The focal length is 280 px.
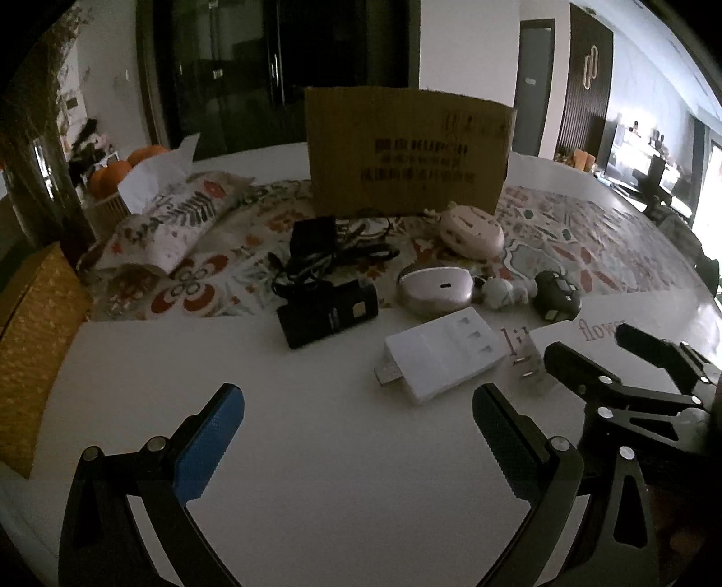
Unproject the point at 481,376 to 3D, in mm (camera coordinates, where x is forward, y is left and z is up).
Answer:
(172, -84, -48)

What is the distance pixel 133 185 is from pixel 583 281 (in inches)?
20.21

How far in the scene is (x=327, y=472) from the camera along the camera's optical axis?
13.4cm

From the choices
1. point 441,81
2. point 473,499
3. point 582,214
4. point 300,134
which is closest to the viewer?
point 473,499

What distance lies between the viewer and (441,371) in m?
0.159

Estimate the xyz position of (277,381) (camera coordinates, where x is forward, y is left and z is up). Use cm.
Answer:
(17.3, 5.3, -4.9)

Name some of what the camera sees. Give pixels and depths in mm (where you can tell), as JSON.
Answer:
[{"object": "white USB adapter", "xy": [445, 361], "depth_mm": 163}, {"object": "floral tissue pack", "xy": [180, 216], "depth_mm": 248}, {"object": "black adapter", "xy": [325, 313], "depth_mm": 183}, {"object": "cardboard box", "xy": [406, 153], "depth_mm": 250}, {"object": "yellow box", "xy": [32, 342]}]

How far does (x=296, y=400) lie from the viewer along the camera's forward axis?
164mm

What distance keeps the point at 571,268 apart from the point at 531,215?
0.124 meters

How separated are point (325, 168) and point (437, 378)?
0.734 ft

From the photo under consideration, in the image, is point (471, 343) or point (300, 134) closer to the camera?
point (471, 343)

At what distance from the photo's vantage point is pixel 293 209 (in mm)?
334

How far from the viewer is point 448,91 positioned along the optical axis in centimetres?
109.2

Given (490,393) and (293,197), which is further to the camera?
(293,197)

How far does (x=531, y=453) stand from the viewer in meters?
0.061

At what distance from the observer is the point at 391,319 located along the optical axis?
0.683 ft

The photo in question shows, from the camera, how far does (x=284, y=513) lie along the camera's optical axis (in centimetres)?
11.6

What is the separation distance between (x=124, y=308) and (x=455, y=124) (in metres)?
0.397
